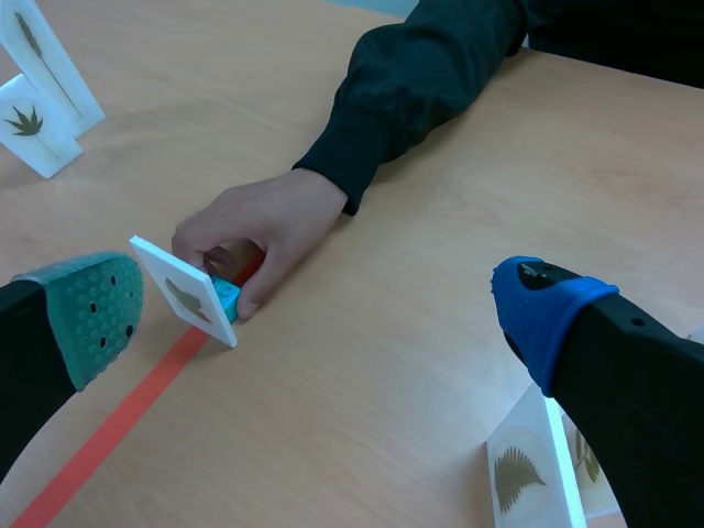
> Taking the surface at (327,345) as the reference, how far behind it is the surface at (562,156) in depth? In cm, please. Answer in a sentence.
Relative to the camera, the surface at (562,156) is deeper than the surface at (327,345) by 10.7 centimetres.
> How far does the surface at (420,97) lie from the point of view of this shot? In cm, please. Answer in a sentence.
From where the picture was taken, the surface at (420,97) is about 39.0 centimetres away.
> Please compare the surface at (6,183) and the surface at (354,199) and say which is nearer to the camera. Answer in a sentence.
Of the surface at (6,183) and the surface at (354,199), the lower depth value goes to the surface at (354,199).
